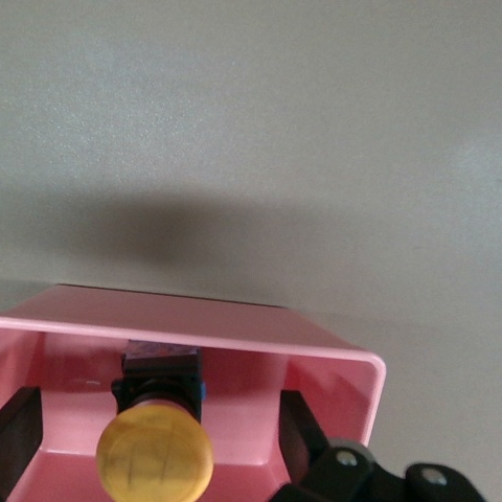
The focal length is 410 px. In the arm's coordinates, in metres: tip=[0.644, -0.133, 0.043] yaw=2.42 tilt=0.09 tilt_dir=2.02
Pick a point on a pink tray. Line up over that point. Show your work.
Pink tray: pixel (59, 342)
Spot straight below the gripper: (164, 399)
Offset right in the image ~ -0.052 m
Offset up in the image ~ 0.009 m
Image right, in the arm's axes = (cos(yaw), sin(yaw)) = (cos(2.42), sin(2.42)) = (-0.751, 0.661)
Image up, in the arm's axes = (-sin(yaw), cos(yaw)) = (-0.661, -0.751)
Move = offset right * image right + offset up * image up = -0.052 * (-0.751, 0.661) + 0.009 * (-0.661, -0.751) = (0.033, -0.041) m
Target = tip + move = (0.644, -0.133) + (0.033, -0.041) = (0.677, -0.174) m
Length of the move = sqrt(0.033**2 + (-0.041)**2) = 0.053 m
Lined up before the move (within 0.02 m)? 0.053 >= 0.02, so no
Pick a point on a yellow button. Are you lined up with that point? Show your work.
Yellow button: pixel (154, 449)
Spot straight below the gripper: (164, 399)
Offset right in the image ~ -0.005 m
Offset up in the image ~ 0.004 m
Image right, in the arm's axes = (cos(yaw), sin(yaw)) = (cos(2.42), sin(2.42)) = (-0.751, 0.661)
Image up, in the arm's axes = (-sin(yaw), cos(yaw)) = (-0.661, -0.751)
Move = offset right * image right + offset up * image up = -0.005 * (-0.751, 0.661) + 0.004 * (-0.661, -0.751) = (0.001, -0.006) m
Target = tip + move = (0.644, -0.133) + (0.001, -0.006) = (0.645, -0.139) m
Length of the move = sqrt(0.001**2 + (-0.006)**2) = 0.006 m
Lined up (within 0.02 m)? 0.006 < 0.02, so yes
